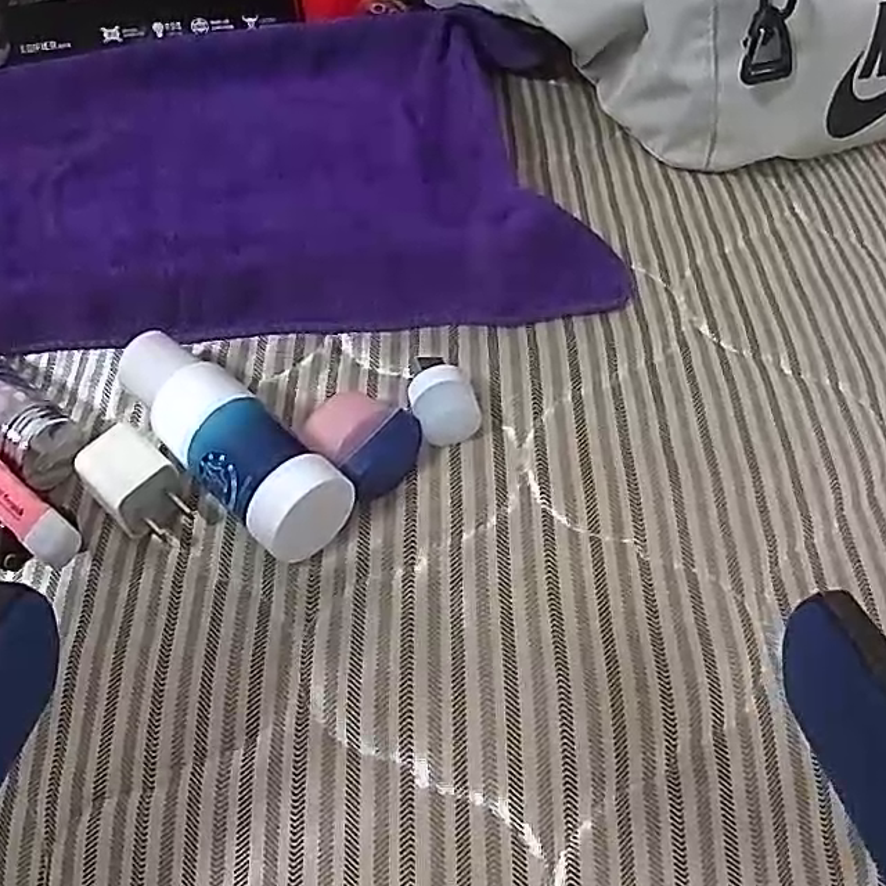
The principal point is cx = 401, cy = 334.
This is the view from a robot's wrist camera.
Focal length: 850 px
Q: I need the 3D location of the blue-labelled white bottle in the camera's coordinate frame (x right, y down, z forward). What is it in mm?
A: [-60, 34, 272]
